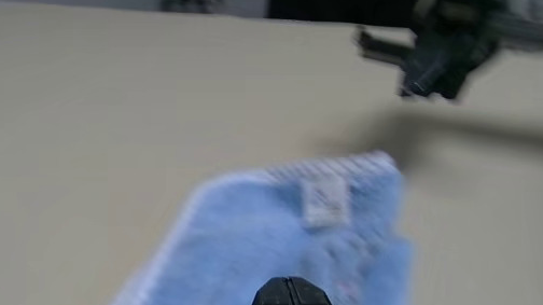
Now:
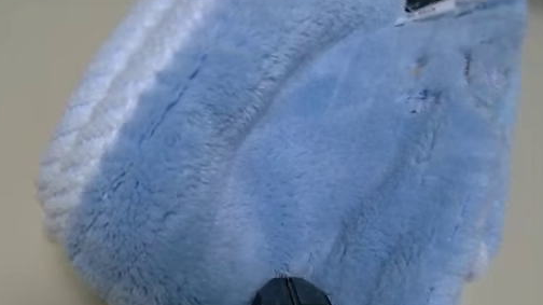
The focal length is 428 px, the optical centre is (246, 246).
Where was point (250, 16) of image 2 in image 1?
[212, 255]
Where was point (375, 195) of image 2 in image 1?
out of view
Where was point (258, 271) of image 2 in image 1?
out of view
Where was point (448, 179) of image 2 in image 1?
out of view
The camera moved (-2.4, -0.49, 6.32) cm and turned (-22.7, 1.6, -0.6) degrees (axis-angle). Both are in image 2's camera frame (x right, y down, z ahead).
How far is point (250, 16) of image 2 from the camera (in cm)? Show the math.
In image 1: (212, 255)
Lens distortion: small
Corrected for the turn = (212, 255) rotated by (22.7, -1.6, 0.6) degrees = (198, 77)
Parallax in y = 77 - 16 = 61 px
Pixels from centre = 77 - 246 = -169 px
Depth = (focal length * move down - pixels from centre * move ahead) / parallax = (428 * (-0.49) - (-169) * 6.32) / 61 = (-209.72 - (-1068.08)) / 61 = 858.36 / 61 = 14.1 cm
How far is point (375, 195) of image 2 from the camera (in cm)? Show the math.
In image 1: out of view, so can't triangulate
Depth by eye: about 13.7 cm
